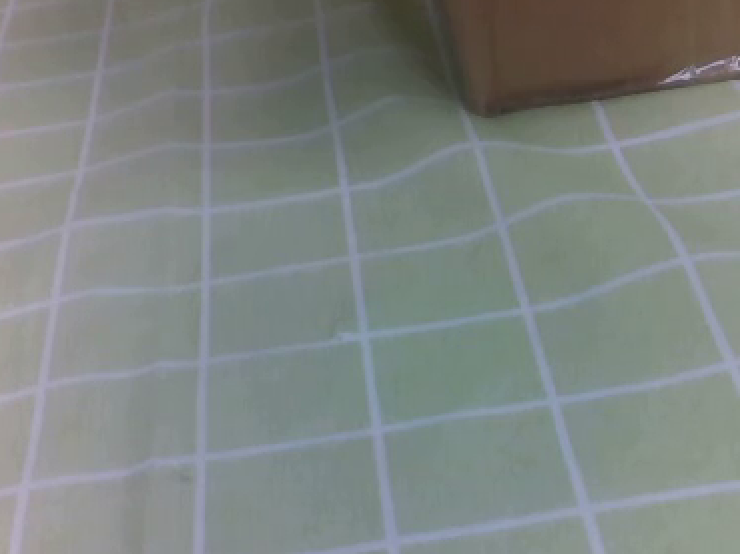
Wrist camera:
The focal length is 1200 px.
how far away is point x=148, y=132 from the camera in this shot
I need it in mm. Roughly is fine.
475 mm
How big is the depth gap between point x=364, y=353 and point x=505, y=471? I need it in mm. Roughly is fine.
47 mm
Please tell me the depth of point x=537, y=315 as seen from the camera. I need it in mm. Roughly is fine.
350 mm
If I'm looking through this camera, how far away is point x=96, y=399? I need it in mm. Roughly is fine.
355 mm
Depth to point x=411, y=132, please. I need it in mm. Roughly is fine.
441 mm
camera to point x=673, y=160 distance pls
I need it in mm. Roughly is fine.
399 mm
